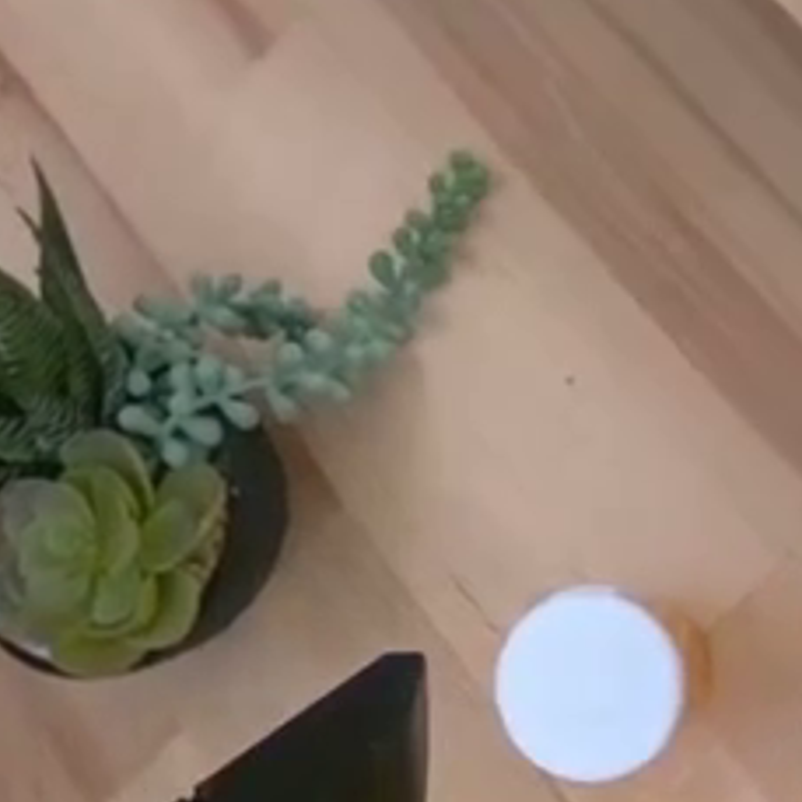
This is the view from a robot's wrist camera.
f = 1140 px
(1) I'm curious how wide the white cap located at (593, 656) is.
[A] 3.5 inches [B] 1.7 inches [C] 14.2 inches [D] 7.0 inches
Solution: B
(2) Report the depth value at the white cap located at (593, 656).
[A] 10.6 inches [B] 5.6 inches
Solution: A
